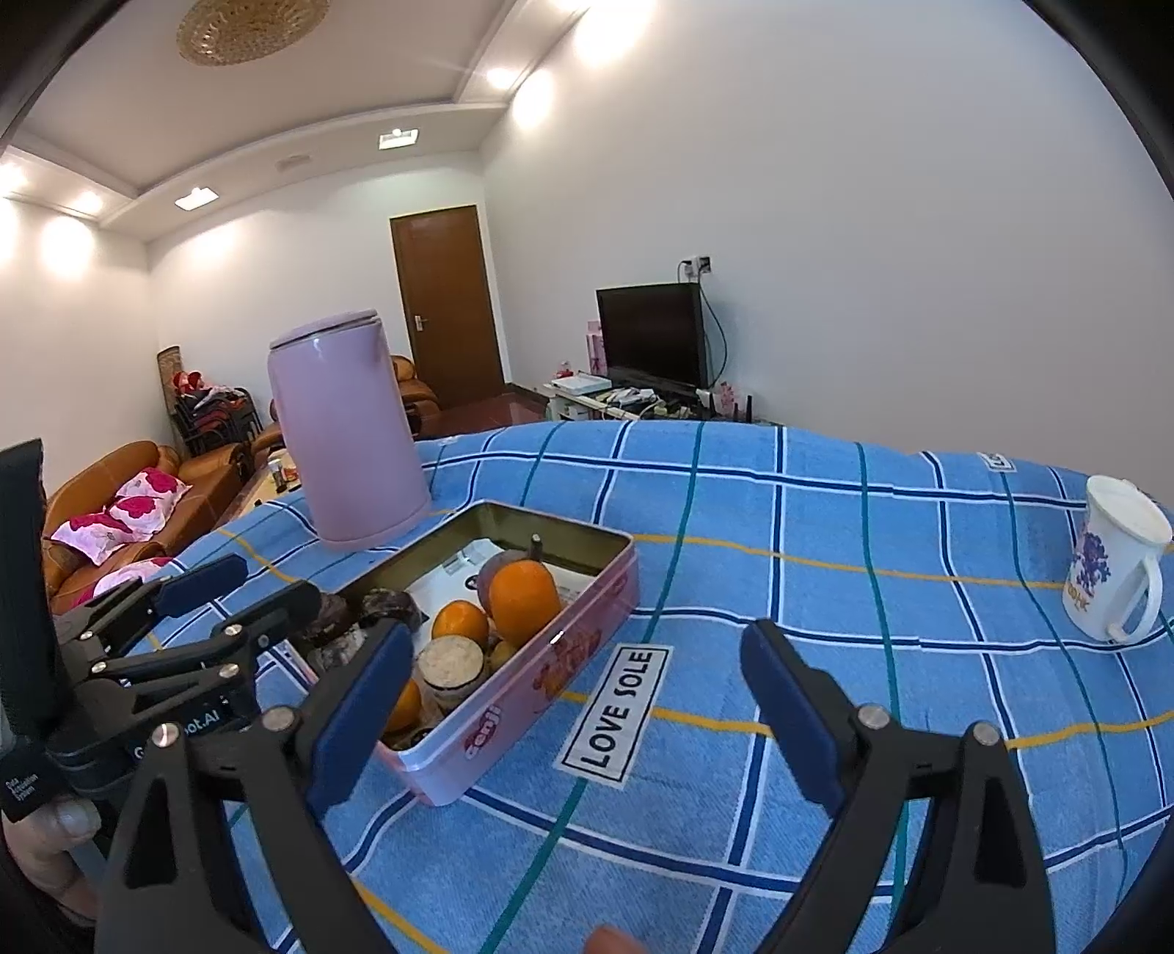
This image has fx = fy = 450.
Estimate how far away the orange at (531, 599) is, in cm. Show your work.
True span ≈ 3.6 cm
Edge pixels: (494, 613), (556, 590)
Span in the image = √((556 − 494)² + (613 − 590)²) = 66 px
Depth = focal length × true span / span in the image = 450 × 3.6 / 66 = 24.5 cm
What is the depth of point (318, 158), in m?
2.64
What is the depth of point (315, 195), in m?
3.04
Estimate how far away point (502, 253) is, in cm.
374.9
